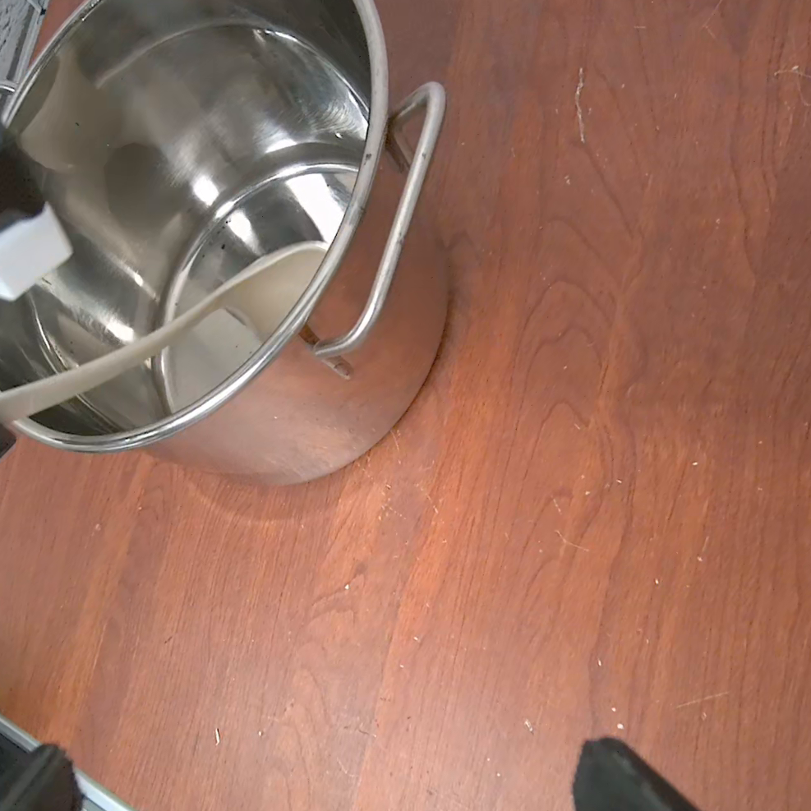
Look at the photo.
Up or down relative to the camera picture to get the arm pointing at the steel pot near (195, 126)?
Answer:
I'd say up.
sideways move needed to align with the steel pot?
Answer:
My estimate is 10.1 cm left.
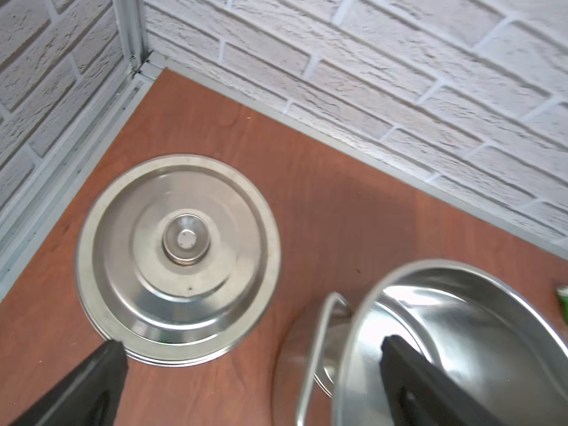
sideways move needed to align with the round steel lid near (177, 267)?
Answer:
My estimate is 9.9 cm left.
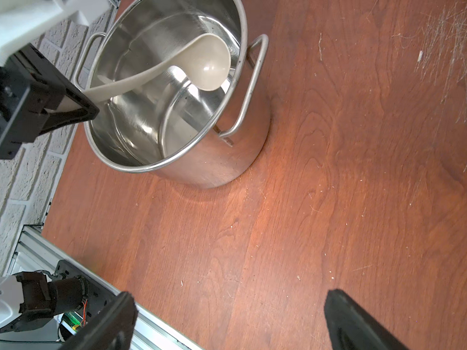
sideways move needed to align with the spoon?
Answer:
My estimate is 4.3 cm left.
